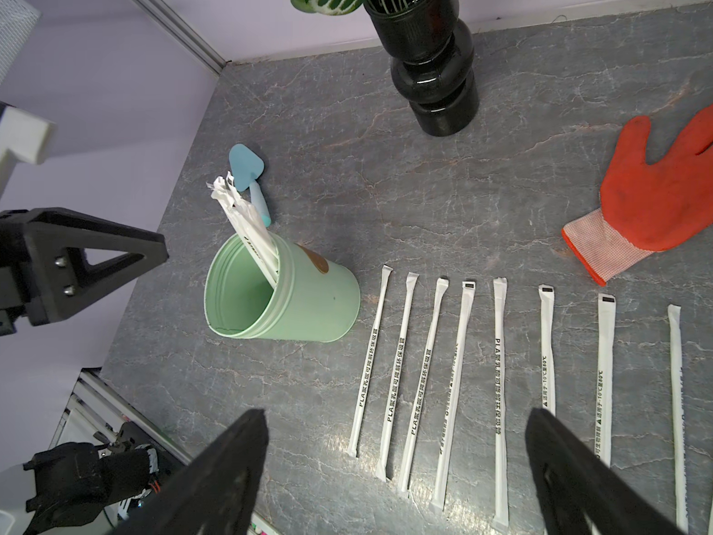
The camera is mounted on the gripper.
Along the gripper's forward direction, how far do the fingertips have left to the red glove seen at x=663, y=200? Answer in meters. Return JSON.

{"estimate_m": 0.232}

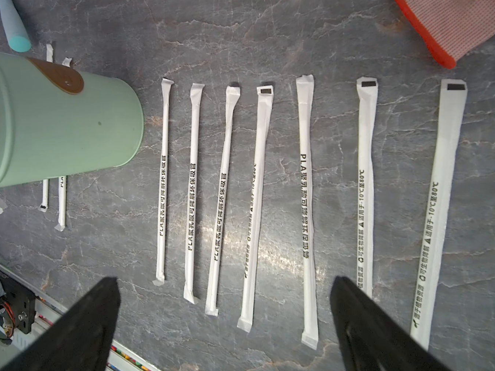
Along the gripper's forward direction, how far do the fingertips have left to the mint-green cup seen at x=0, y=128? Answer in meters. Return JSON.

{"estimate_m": 0.094}

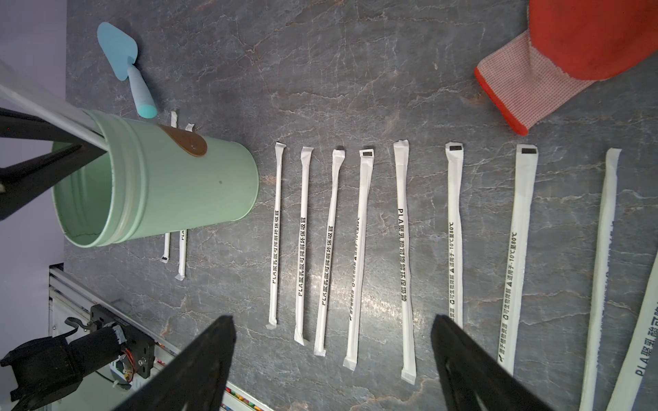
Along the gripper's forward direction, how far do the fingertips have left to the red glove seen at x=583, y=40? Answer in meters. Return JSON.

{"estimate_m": 0.144}

